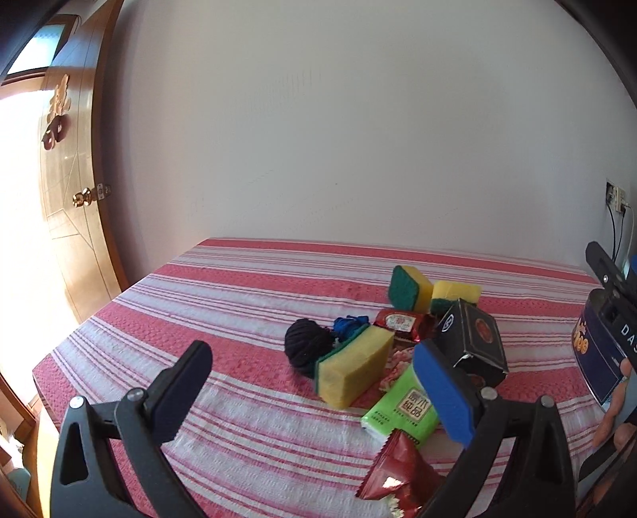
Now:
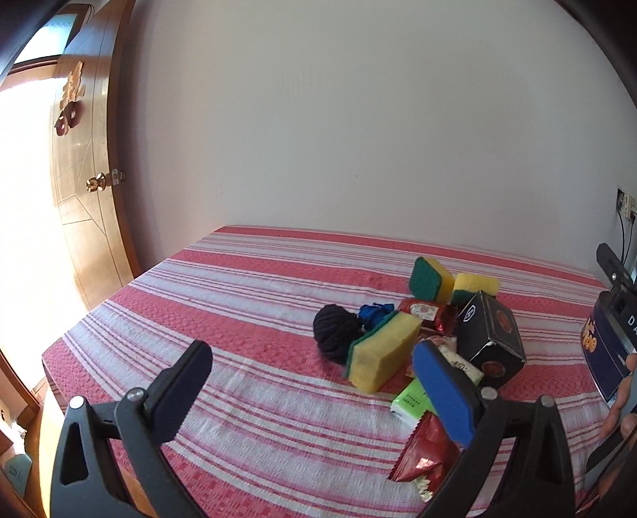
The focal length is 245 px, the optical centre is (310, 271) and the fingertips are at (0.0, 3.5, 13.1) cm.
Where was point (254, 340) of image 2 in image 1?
[228, 355]
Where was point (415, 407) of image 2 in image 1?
[384, 425]
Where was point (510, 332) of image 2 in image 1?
[491, 342]
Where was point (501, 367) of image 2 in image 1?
[480, 379]
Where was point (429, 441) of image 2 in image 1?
[397, 460]
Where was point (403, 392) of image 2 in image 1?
[372, 408]
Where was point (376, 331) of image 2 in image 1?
[344, 347]
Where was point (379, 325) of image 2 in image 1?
[349, 340]
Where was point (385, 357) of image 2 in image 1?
[350, 375]
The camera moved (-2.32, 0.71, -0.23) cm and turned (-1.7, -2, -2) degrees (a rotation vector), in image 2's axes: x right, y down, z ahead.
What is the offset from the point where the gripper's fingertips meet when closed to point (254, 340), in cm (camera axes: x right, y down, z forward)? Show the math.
Match in image 1: (228, 355)
Lens distortion: too large to triangulate
Estimated depth ≈ 26.4 cm
Right of the camera ≈ -6.4 cm
Down from the camera ≈ 7.7 cm
Offset = (right, down, depth) − fingertips = (-6.4, 7.7, 26.4) − (0.0, 3.5, 13.1) = (-6.4, 4.2, 13.3) cm
Is that point where the fingertips would close? no
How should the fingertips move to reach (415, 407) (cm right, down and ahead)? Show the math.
Match in image 1: (384, 425)
Lens distortion: too large to triangulate
Estimated depth ≈ 15.2 cm
Right of the camera ≈ 7.9 cm
Down from the camera ≈ 10.3 cm
Offset = (right, down, depth) − fingertips = (7.9, 10.3, 15.2) − (0.0, 3.5, 13.1) = (7.9, 6.8, 2.1) cm
Is that point where the fingertips would close? no
